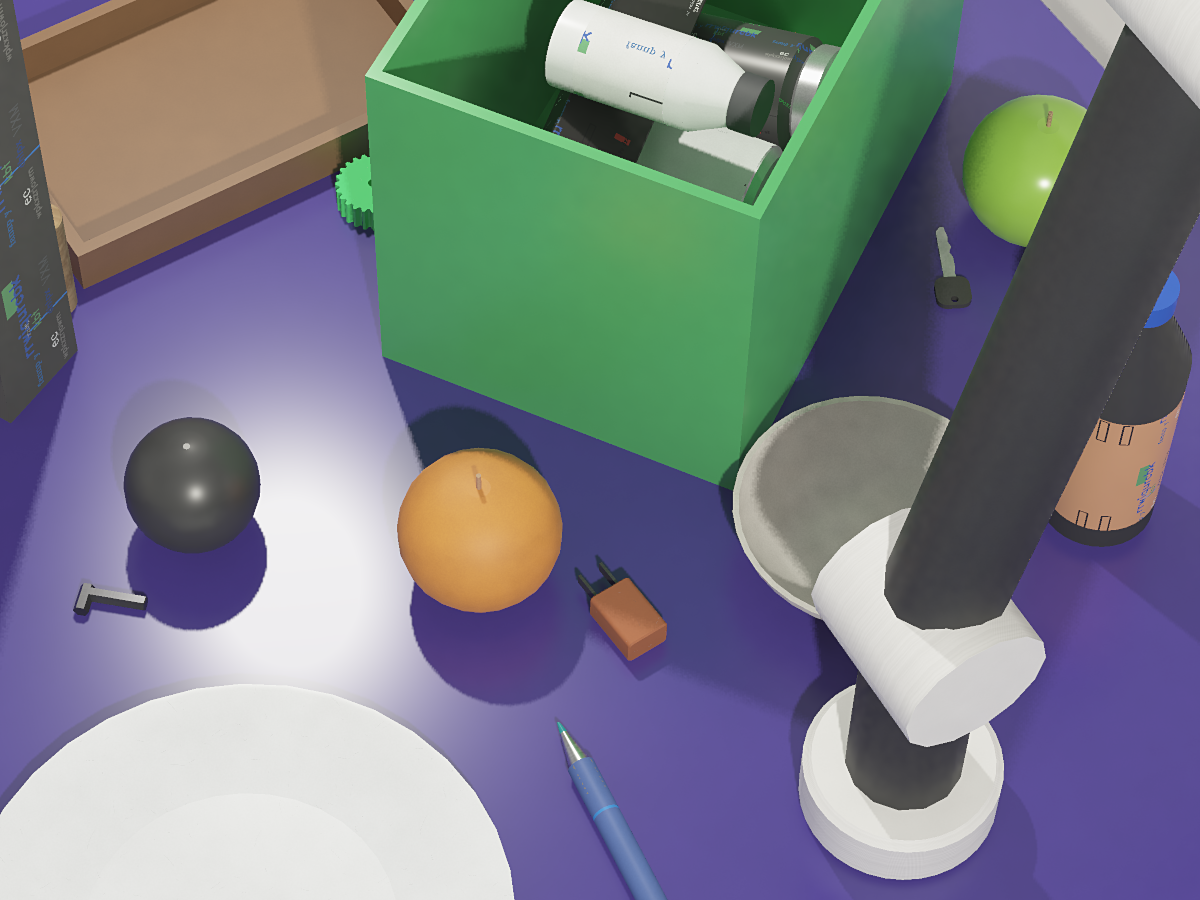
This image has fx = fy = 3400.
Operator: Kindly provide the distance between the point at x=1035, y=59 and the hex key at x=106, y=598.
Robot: Around 60 centimetres
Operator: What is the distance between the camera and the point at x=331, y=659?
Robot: Around 166 centimetres
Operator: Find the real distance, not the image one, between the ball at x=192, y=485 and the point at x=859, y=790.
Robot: Around 35 centimetres
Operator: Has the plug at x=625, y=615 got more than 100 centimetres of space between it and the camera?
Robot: Yes
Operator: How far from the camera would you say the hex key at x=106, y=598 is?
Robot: Around 167 centimetres
